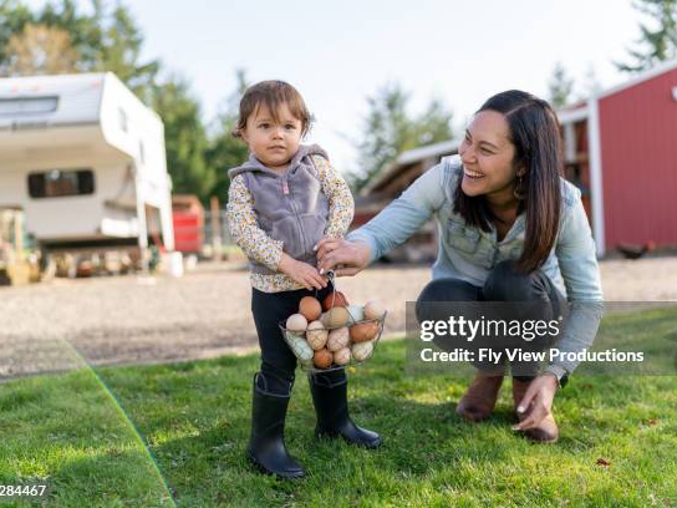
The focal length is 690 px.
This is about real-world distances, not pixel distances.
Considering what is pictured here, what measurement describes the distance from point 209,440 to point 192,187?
27.7 m

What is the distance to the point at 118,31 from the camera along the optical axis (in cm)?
2444

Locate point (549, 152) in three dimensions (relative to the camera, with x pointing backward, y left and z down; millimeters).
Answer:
(-2159, -660, -317)

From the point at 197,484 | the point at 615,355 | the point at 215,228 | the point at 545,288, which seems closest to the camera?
the point at 197,484

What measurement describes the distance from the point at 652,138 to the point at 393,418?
11854 millimetres

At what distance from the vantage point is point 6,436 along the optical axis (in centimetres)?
234

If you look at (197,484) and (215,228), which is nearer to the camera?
(197,484)

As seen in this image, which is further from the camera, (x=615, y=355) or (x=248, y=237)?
(x=615, y=355)

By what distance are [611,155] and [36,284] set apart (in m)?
9.95

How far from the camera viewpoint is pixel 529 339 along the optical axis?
2.43 meters

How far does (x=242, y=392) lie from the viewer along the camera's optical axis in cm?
292

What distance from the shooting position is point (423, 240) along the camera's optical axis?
1432 centimetres

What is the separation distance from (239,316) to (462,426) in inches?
141

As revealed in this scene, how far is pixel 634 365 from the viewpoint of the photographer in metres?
3.20

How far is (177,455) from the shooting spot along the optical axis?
221 cm

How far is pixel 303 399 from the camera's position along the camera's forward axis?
9.33ft

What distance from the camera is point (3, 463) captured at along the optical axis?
205cm

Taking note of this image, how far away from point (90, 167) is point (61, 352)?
5.97 meters

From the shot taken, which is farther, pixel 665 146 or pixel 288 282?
pixel 665 146

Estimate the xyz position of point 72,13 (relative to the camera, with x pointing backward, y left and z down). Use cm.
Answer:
(-2398, 925, -838)

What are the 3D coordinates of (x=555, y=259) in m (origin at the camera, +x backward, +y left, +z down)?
(-2.55, -0.80, 0.02)

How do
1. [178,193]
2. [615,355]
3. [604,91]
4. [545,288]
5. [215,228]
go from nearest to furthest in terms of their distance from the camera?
[545,288]
[615,355]
[604,91]
[215,228]
[178,193]

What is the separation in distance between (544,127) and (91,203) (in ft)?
27.6
